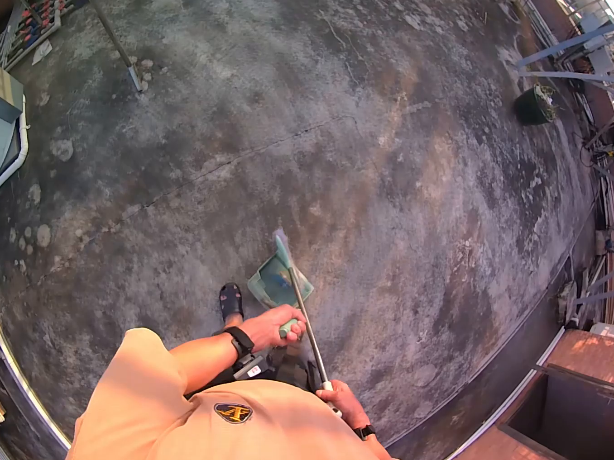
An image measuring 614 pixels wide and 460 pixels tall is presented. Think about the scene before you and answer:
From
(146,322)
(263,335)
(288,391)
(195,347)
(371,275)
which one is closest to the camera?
(288,391)

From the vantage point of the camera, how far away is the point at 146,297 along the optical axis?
3.608 ft

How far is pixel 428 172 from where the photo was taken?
57.03 inches

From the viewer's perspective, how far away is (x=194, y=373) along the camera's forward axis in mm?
365

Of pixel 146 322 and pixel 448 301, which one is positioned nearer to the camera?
pixel 146 322

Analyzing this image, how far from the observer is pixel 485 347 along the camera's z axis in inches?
59.10

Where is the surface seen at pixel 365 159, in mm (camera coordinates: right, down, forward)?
(296, -354, 1347)

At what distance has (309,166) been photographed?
130.9 cm

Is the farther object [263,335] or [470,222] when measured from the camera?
[470,222]

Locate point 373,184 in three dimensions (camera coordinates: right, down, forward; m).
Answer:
(0.336, -0.229, 1.366)

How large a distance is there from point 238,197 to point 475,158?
1.46 meters

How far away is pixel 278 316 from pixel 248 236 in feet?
2.49

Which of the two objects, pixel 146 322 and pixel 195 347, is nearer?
pixel 195 347

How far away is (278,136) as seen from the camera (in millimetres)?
1266

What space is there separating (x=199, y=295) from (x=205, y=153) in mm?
650

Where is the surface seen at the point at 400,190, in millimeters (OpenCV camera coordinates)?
(498, -208, 1406)

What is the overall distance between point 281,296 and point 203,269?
1.216ft

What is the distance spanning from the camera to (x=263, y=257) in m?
1.25

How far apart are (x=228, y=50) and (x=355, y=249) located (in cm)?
122.8

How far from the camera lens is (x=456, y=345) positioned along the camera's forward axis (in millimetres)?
1449

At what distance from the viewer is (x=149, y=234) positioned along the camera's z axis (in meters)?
1.12

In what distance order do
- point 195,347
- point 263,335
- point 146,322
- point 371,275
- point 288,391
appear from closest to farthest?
point 288,391 → point 195,347 → point 263,335 → point 146,322 → point 371,275

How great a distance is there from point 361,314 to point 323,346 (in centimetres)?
24.7
